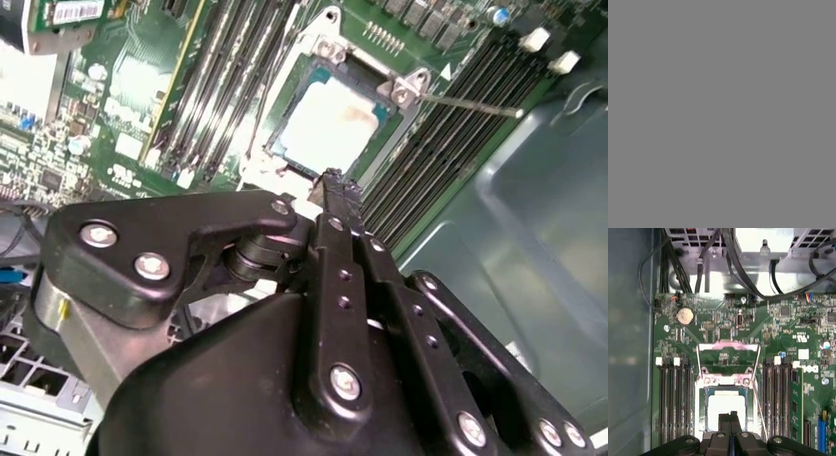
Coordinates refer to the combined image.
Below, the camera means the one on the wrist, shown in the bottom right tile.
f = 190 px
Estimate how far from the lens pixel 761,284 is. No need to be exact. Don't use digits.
ten inches

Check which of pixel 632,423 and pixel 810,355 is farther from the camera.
pixel 810,355

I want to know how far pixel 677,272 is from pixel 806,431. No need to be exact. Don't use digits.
ten inches

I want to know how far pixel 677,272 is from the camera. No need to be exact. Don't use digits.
ten inches

